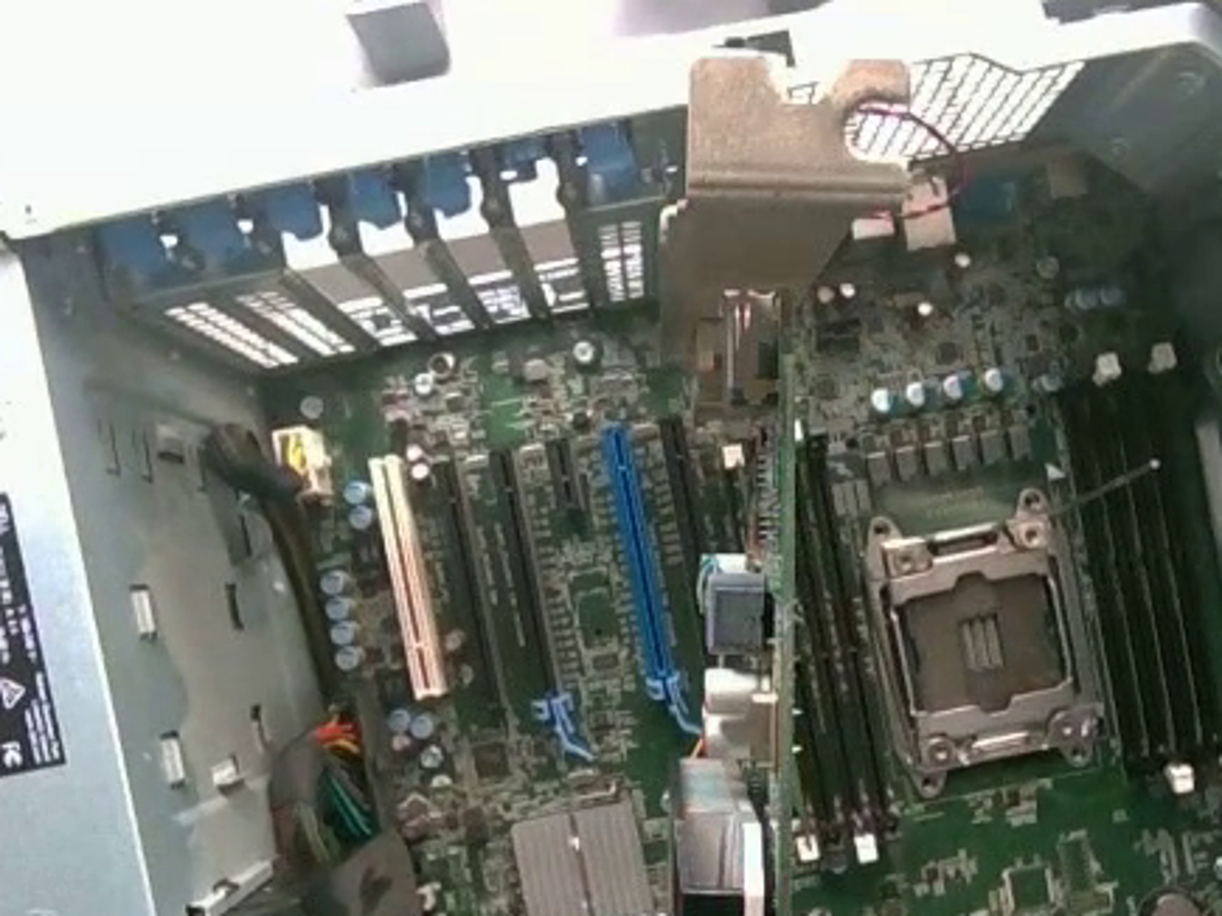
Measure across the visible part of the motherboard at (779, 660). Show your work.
Physical size: about 31.1 cm
Opposite edges: (373, 762), (1212, 553)
Apparent size = sqrt((1212 - 373)^2 + (762 - 553)^2) = 865 px
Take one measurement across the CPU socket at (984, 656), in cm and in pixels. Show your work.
Physical size: about 8.3 cm
Opposite edges: (960, 530), (1004, 756)
Apparent size = sqrt((1004 - 960)^2 + (756 - 530)^2) = 230 px
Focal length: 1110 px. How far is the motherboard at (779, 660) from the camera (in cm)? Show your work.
Depth = focal length * physical size / apparent size = 1110 * 31.1 / 865 = 39.9 cm
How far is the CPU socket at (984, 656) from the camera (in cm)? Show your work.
Depth = focal length * physical size / apparent size = 1110 * 8.3 / 230 = 40.1 cm
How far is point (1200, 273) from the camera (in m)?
0.371
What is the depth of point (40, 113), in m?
0.408
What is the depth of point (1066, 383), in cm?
39.9
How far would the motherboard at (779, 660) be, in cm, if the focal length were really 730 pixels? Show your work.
Depth = focal length * physical size / apparent size = 730 * 31.1 / 865 = 26.2 cm
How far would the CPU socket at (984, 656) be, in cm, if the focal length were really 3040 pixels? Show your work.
Depth = focal length * physical size / apparent size = 3040 * 8.3 / 230 = 109.7 cm
